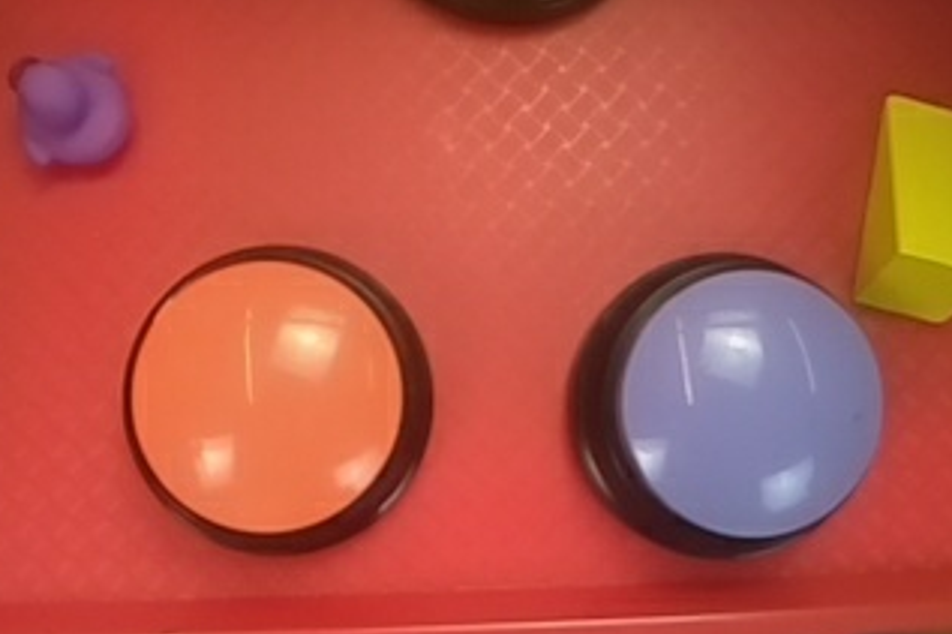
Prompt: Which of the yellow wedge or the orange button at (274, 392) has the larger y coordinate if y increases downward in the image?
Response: the orange button

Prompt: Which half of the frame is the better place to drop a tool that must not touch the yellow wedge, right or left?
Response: left

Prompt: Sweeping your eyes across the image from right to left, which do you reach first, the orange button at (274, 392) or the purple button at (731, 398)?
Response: the purple button

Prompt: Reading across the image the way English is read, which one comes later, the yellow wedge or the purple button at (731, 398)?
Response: the yellow wedge

